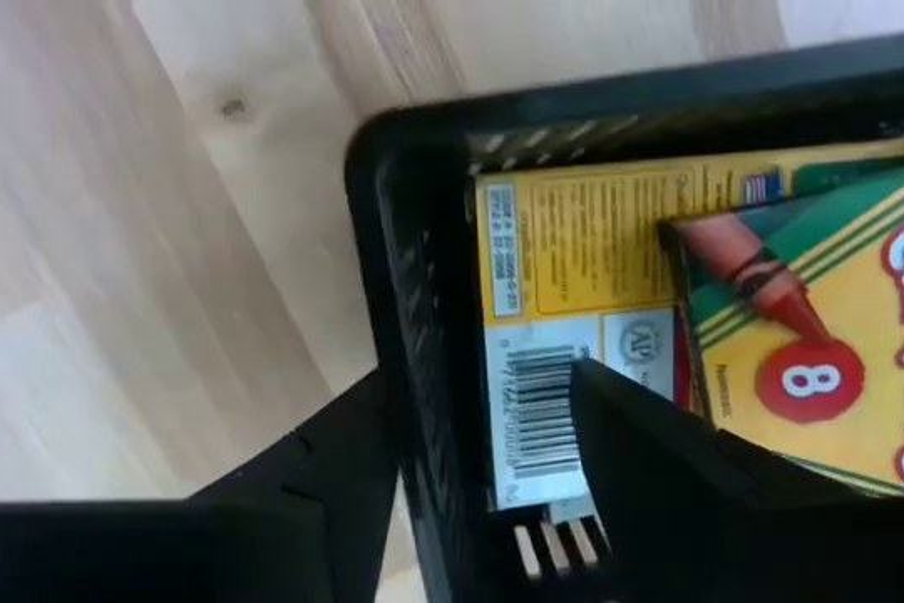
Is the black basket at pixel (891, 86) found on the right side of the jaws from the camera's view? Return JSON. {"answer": true}
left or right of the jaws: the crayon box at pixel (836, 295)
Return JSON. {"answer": "right"}
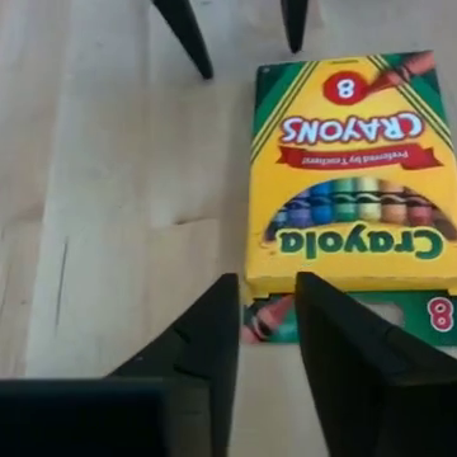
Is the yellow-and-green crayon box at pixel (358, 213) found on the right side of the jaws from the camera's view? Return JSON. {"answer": true}
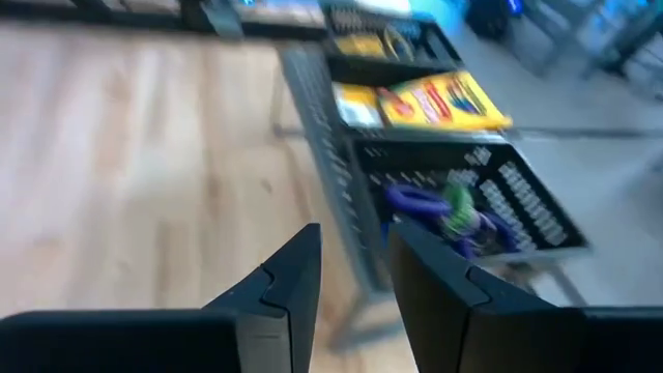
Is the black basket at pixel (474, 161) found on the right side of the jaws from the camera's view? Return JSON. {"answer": true}
